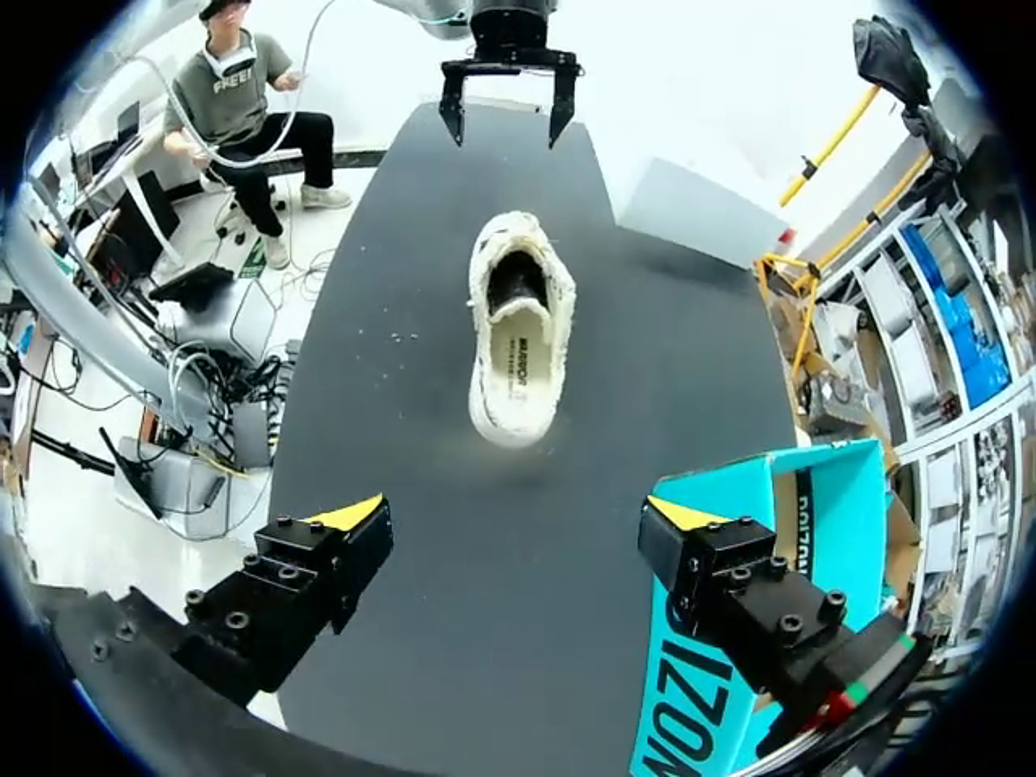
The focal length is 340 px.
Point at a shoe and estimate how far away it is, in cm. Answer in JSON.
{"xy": [523, 290], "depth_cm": 29.1}
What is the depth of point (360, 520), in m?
0.08
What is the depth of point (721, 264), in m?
0.50
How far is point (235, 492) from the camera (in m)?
0.73
